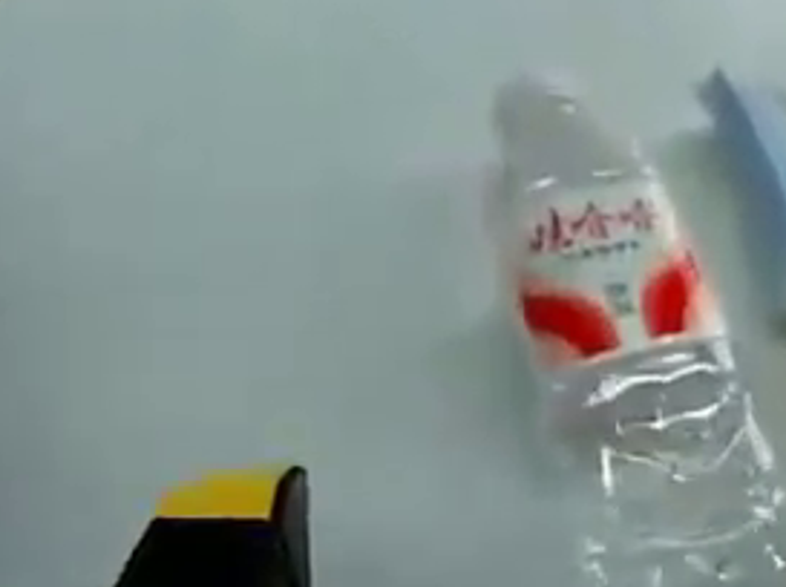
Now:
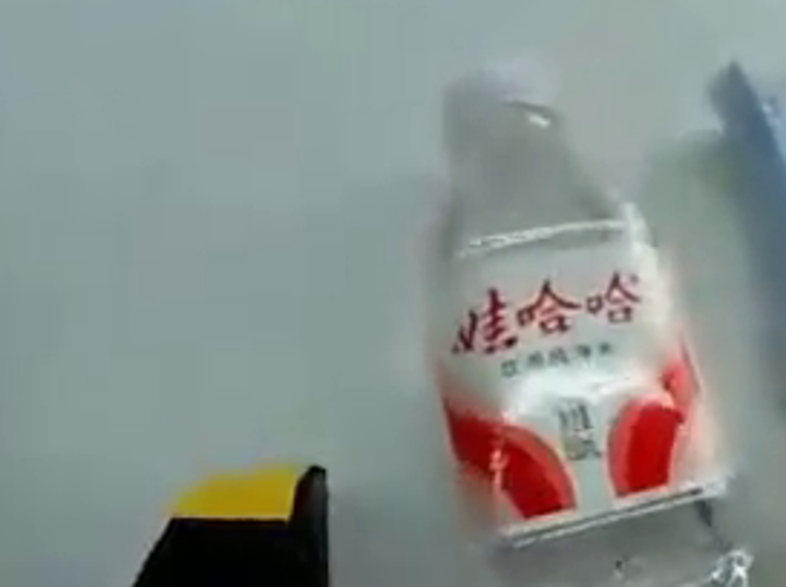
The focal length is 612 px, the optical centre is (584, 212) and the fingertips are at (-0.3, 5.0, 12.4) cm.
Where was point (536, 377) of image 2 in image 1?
[588, 264]
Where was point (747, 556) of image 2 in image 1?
[751, 433]
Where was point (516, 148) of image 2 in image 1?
[555, 124]
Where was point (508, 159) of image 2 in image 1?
[550, 131]
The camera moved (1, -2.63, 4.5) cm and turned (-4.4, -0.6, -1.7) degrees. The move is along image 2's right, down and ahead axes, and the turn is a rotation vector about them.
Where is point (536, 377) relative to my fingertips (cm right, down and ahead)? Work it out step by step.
Same point in image 1: (588, 264)
Lens distortion: small
Without the rotation = (588, 264) rotated by (4.4, 0.6, 1.7) degrees = (594, 217)
Parallax in y = 217 - 377 = -160 px
Pixels from centre = 217 - 212 = 5 px
Depth = (focal length · move down - pixels from centre · move ahead) / parallax = (612 · (-2.63) - 5 · 4.5) / (-160) = (-1609.56 - 22.5) / (-160) = -1632.06 / (-160) = 10.2 cm
Right of the camera = (x - centre x) · depth / focal length = (536 - 584) · 10.2 / 612 = -0.8 cm
Down from the camera = (y - centre y) · depth / focal length = (377 - 212) · 10.2 / 612 = 2.7 cm
From the fingertips = (right, down, depth) - fingertips = (-0.8, 2.7, 10.2) - (-0.3, 5.0, 12.4) = (-0.5, -2.3, -2.2) cm
If I closed now, would that point be between the fingertips? no
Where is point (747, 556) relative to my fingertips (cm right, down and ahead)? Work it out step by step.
Same point in image 1: (751, 433)
Lens distortion: too large to triangulate
Depth ≈ 13.7 cm
Right of the camera ≈ 4.2 cm
Down from the camera ≈ 8.9 cm
From the fingertips = (right, down, depth) - fingertips = (4.2, 8.9, 13.7) - (-0.3, 5.0, 12.4) = (4.5, 3.9, 1.3) cm
If I closed now, would that point be between the fingertips? no
